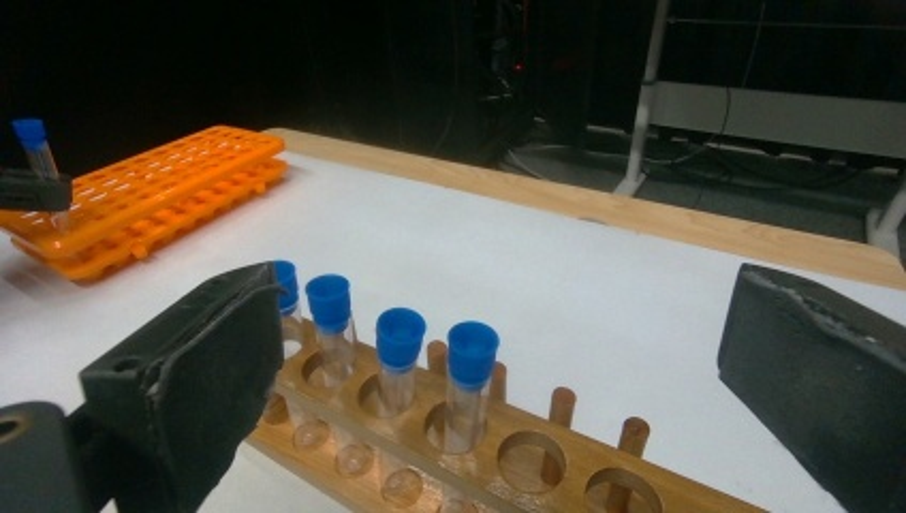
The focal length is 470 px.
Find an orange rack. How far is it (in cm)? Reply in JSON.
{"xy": [148, 197], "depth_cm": 42.6}
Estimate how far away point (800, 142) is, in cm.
144.1
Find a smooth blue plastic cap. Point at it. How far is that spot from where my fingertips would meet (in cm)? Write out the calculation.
Where the fingertips would meet: pixel (489, 283), depth ≈ 11.2 cm
Smooth blue plastic cap: pixel (327, 287), depth ≈ 17.7 cm
Ahead = object depth − fingertip depth = 17.7 − 11.2 = 6.5 cm
Right of the fingertips ≈ -5.6 cm
Down from the fingertips ≈ 0.5 cm
Straight-line distance = √(ahead² + right² + down²) = √(6.5² + (-5.6)² + 0.5²) = 8.6 cm
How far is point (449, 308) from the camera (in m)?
0.345
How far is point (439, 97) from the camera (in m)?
1.590
